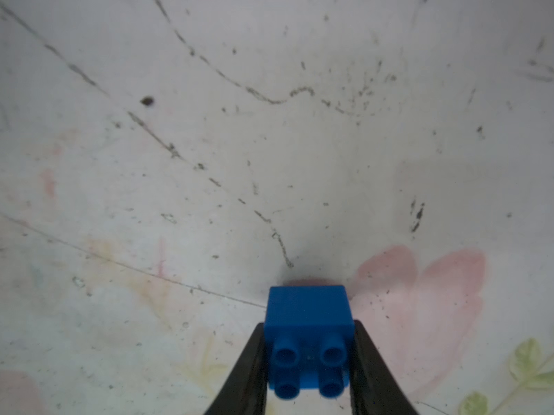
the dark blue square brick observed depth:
8cm.
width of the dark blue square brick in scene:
3cm.
